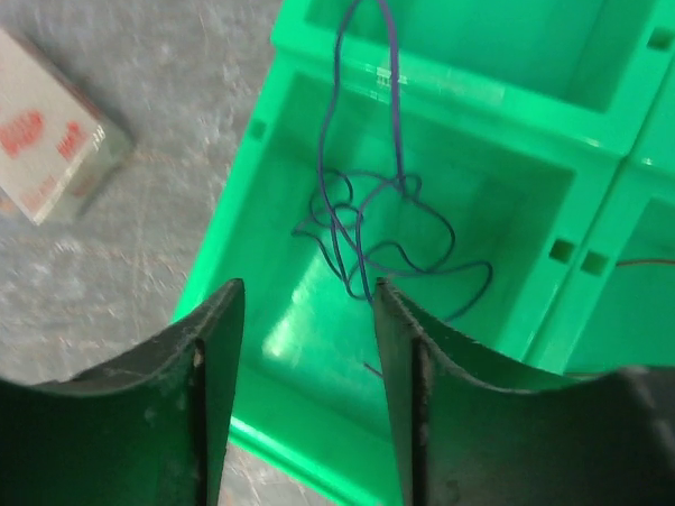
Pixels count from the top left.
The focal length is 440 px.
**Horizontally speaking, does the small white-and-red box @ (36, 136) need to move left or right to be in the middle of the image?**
Right

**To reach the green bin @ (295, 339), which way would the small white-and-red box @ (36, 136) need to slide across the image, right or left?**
Right

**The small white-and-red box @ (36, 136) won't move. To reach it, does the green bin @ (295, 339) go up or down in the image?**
Up

